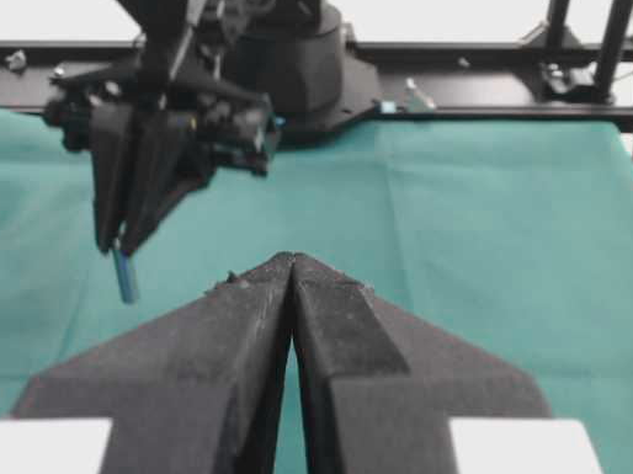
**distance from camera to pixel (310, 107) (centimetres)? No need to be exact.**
68 centimetres

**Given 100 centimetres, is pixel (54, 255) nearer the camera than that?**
yes

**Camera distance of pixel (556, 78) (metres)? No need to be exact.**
0.78 metres

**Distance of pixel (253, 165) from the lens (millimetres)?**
412 millimetres

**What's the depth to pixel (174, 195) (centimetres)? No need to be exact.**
39 centimetres

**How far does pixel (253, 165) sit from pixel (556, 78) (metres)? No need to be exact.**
0.47 metres

